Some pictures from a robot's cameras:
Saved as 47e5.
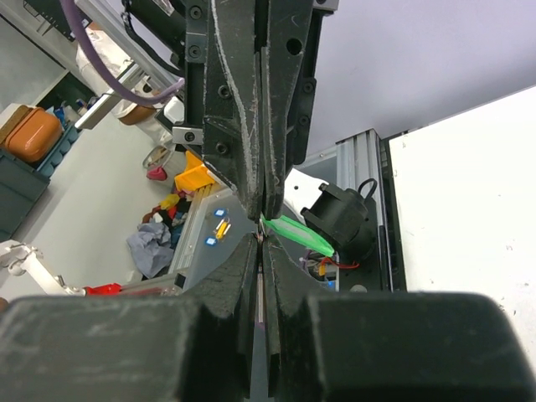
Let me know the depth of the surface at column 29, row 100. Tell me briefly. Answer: Its depth is about 246.7 centimetres.
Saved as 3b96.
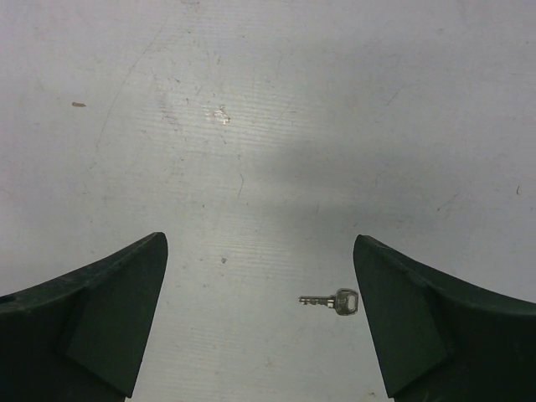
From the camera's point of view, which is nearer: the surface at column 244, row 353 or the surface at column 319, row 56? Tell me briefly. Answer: It's the surface at column 319, row 56.
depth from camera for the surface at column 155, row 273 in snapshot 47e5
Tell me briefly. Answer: It's roughly 242.6 centimetres from the lens.
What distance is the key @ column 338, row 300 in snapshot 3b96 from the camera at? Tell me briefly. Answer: It's about 29.5 centimetres away.
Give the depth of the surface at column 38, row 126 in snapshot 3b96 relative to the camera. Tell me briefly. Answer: Somewhere near 28.7 centimetres.
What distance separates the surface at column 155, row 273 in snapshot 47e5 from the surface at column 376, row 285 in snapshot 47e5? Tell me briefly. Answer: Roughly 219.5 centimetres.
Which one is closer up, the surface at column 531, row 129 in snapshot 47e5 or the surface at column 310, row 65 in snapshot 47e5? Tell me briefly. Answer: Closer: the surface at column 310, row 65 in snapshot 47e5
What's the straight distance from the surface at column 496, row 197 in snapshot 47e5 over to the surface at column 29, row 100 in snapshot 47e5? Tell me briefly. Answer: Straight line: 301.2 centimetres.
